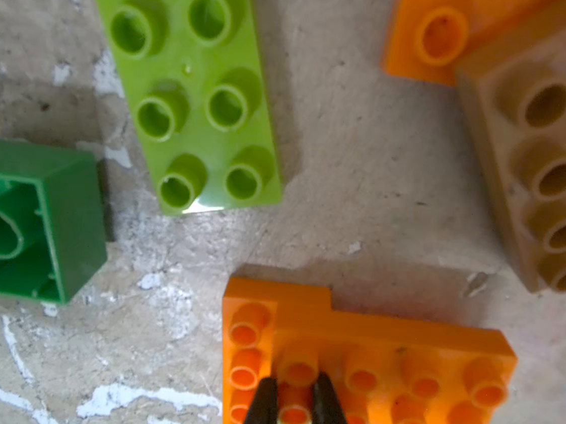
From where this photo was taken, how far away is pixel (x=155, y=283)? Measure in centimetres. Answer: Around 11.1 centimetres.
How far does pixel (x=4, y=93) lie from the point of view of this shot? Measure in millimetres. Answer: Around 89 millimetres.
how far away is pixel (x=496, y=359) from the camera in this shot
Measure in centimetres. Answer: Around 8.7 centimetres.
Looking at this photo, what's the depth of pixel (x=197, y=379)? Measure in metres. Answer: Around 0.128 metres.
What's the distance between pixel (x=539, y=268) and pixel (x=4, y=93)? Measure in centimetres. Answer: Around 14.2 centimetres.
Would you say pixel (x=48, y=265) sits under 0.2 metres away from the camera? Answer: Yep.
